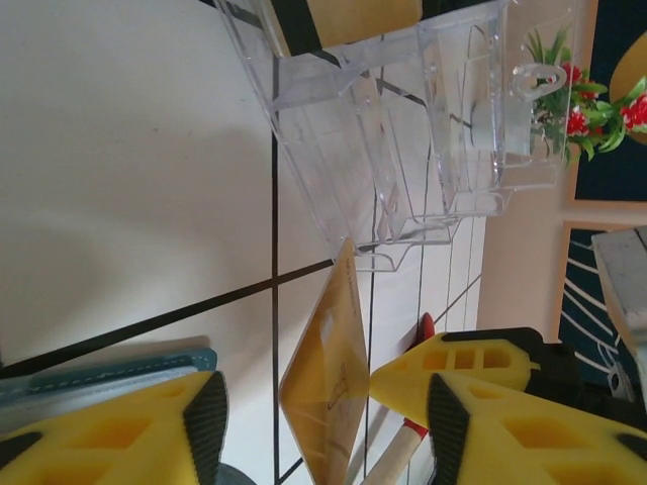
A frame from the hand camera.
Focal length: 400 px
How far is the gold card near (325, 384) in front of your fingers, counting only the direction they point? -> The gold card near (325, 384) is 1.1 cm ahead.
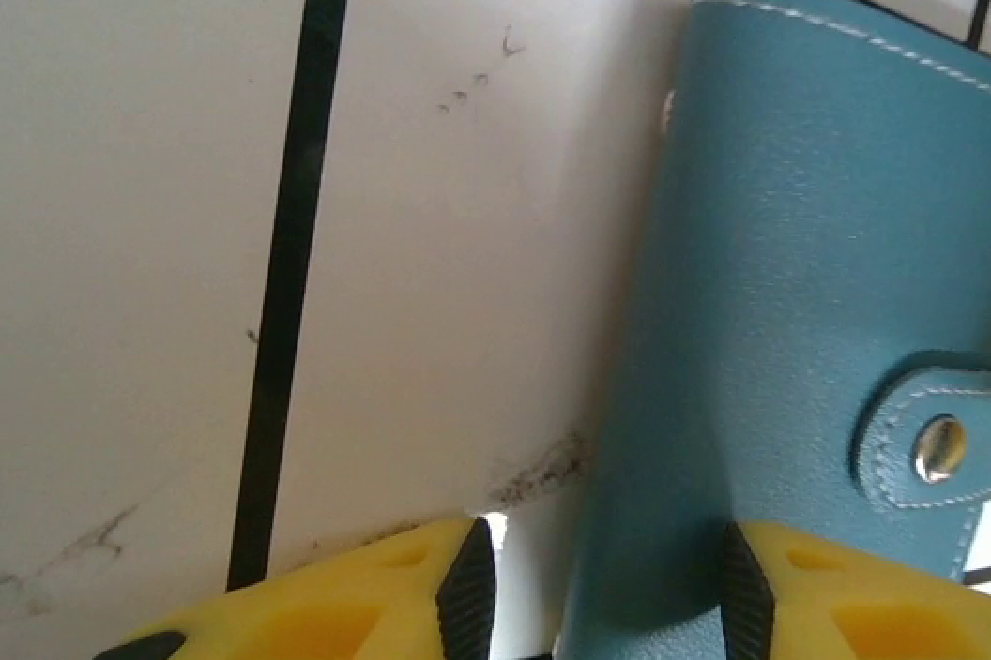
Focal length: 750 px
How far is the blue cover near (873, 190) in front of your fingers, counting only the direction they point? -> The blue cover near (873, 190) is 1.5 cm ahead.
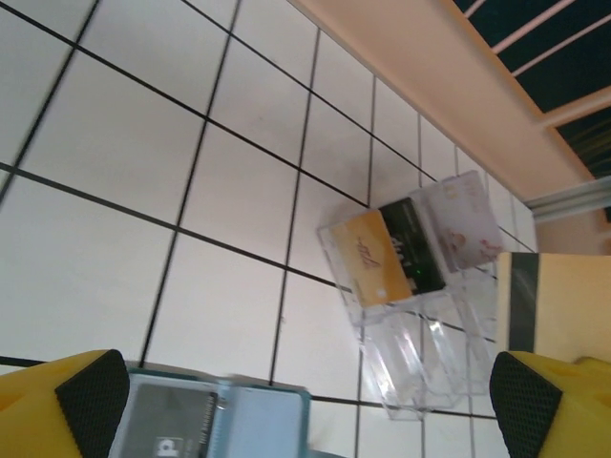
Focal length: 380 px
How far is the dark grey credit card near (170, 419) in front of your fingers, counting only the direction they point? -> The dark grey credit card near (170, 419) is 8.2 cm ahead.
